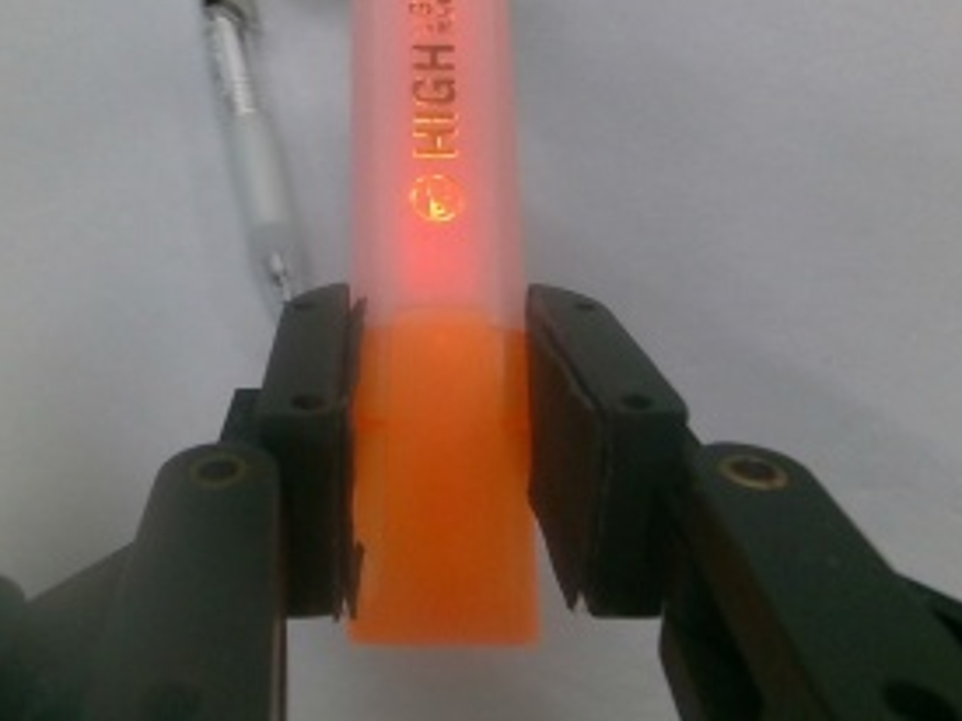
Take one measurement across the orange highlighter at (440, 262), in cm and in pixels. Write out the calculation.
Actual span: about 1.9 cm
Edge pixels: (355, 262), (519, 262)
Span in the image = 519 - 355 = 164 px
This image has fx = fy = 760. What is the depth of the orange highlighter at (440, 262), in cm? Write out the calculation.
Distance from the camera = focal length * actual span / span in the image = 760 * 1.9 / 164 = 8.8 cm
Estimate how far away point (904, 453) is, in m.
0.146
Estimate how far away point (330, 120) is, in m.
0.190
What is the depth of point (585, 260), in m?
0.168
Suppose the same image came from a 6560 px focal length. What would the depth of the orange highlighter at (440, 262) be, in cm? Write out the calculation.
Distance from the camera = focal length * actual span / span in the image = 6560 * 1.9 / 164 = 76.0 cm
